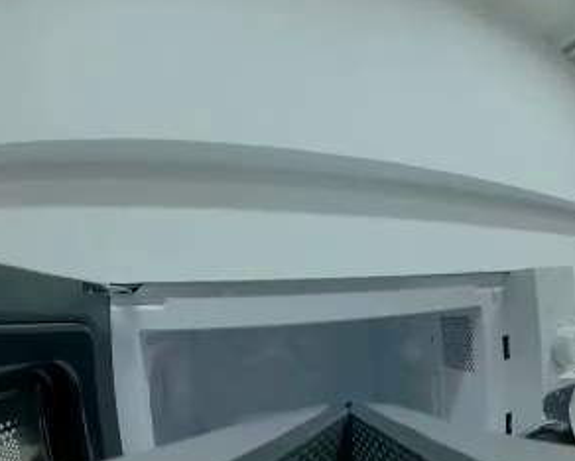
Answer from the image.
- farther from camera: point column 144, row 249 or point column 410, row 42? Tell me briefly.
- Point column 410, row 42, by depth.
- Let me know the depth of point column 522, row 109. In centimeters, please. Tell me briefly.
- It's about 122.9 centimetres away.
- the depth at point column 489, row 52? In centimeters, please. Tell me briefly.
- It's 129.3 centimetres away.
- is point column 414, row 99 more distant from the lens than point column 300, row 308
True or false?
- True
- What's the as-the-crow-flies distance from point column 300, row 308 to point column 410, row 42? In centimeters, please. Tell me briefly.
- Around 140.5 centimetres.
